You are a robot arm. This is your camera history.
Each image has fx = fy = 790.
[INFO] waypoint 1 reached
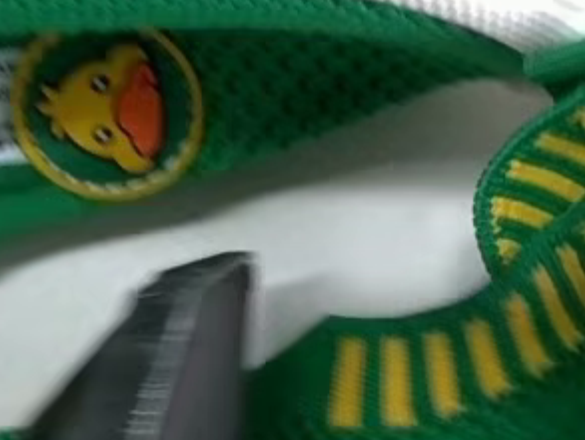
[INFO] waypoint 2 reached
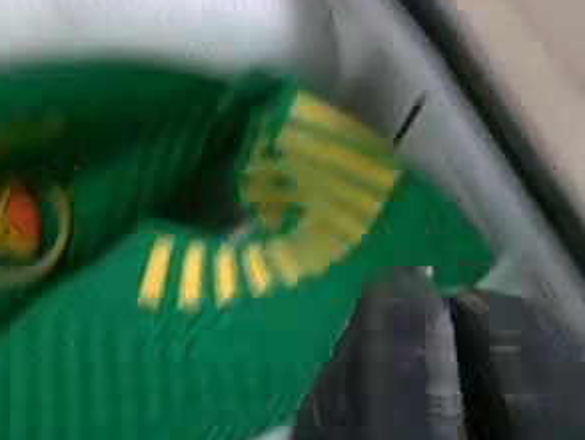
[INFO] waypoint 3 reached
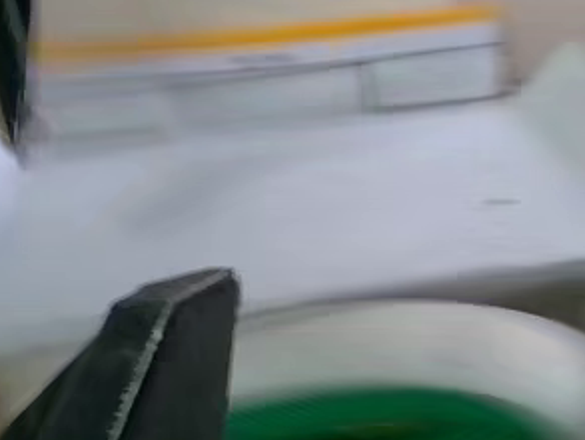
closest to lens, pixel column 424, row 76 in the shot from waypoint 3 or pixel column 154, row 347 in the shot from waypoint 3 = pixel column 154, row 347 in the shot from waypoint 3
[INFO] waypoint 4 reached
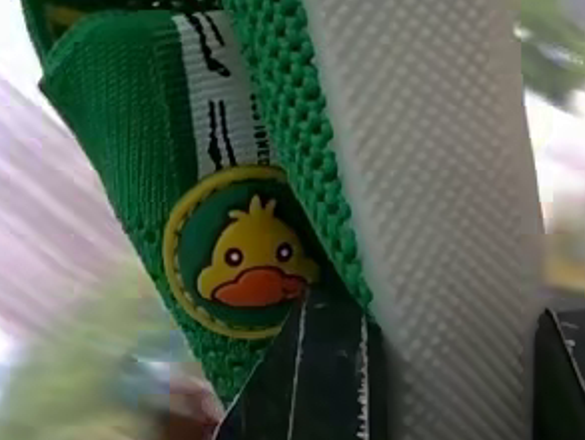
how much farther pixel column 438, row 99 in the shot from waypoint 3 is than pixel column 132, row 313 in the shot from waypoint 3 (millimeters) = 173
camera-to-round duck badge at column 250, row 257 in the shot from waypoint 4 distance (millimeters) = 101
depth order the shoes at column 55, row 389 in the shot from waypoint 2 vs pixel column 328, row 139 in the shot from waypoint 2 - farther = pixel column 328, row 139 in the shot from waypoint 2
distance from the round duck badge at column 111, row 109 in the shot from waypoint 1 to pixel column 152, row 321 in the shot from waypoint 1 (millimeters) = 43
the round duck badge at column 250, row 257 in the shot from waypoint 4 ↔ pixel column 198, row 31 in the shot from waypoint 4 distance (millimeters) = 32
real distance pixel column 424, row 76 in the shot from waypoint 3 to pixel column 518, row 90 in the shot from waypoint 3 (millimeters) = 31
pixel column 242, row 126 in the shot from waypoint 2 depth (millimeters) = 159
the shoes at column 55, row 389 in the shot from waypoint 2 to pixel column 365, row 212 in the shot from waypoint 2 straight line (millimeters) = 57
